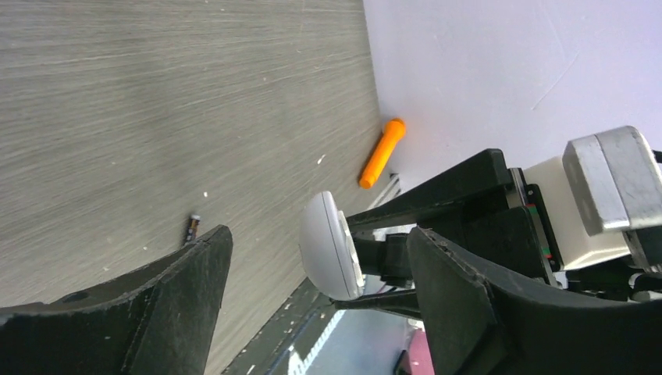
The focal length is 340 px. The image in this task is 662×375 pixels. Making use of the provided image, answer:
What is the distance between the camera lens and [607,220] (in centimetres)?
13.7

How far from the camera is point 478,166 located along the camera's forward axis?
19.2cm

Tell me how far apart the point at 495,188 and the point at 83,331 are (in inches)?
7.55

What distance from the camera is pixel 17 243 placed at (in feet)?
0.729

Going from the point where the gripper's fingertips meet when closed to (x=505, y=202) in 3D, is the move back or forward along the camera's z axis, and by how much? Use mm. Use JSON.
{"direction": "forward", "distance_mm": 44}

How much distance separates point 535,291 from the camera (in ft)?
0.245

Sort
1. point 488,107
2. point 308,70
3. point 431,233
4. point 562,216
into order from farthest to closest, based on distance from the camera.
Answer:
1. point 488,107
2. point 308,70
3. point 562,216
4. point 431,233

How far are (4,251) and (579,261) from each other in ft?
1.127

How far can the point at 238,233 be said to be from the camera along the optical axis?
1.295 ft

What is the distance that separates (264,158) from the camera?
434 mm

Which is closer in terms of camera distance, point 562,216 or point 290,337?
point 562,216

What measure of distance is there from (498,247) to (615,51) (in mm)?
601

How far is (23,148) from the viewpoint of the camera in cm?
22.4

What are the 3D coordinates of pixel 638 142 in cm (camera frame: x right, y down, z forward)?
(12.5, -1.9, 13.5)

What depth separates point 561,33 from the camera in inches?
23.29

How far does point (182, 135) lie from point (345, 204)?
13.94 inches

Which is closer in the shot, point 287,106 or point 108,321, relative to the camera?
point 108,321

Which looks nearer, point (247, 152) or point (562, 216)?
point (562, 216)

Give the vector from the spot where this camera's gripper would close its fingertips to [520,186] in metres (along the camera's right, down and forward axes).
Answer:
(0.112, -0.020, 0.044)

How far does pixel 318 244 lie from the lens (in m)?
0.170

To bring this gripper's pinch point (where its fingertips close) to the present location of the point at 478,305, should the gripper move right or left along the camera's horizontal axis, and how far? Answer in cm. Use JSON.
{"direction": "right", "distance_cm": 3.9}

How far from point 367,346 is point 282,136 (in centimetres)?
48.6

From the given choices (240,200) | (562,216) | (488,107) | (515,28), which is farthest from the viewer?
(488,107)

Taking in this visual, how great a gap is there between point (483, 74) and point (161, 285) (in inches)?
28.83

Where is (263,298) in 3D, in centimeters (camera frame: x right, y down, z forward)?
(-8.7, 14.2, 43.2)

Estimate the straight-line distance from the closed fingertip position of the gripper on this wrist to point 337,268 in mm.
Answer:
30

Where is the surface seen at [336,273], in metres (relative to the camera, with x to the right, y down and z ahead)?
(0.003, 0.043, 0.170)
